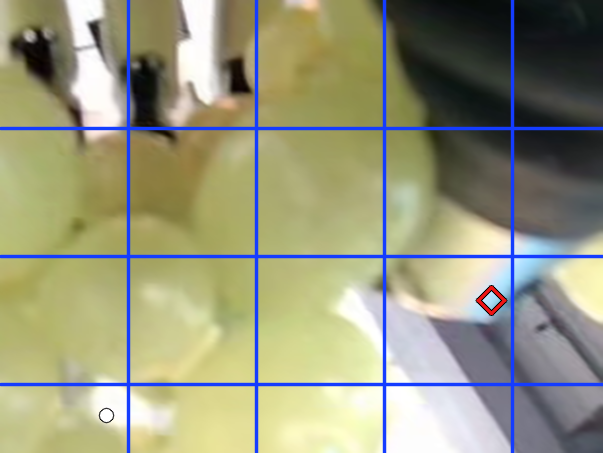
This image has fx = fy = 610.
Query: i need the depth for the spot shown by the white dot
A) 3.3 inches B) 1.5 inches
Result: A
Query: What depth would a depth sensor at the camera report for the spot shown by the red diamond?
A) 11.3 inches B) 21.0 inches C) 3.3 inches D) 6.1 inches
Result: C
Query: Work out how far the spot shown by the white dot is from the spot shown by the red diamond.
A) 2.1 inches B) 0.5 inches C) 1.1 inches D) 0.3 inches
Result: A
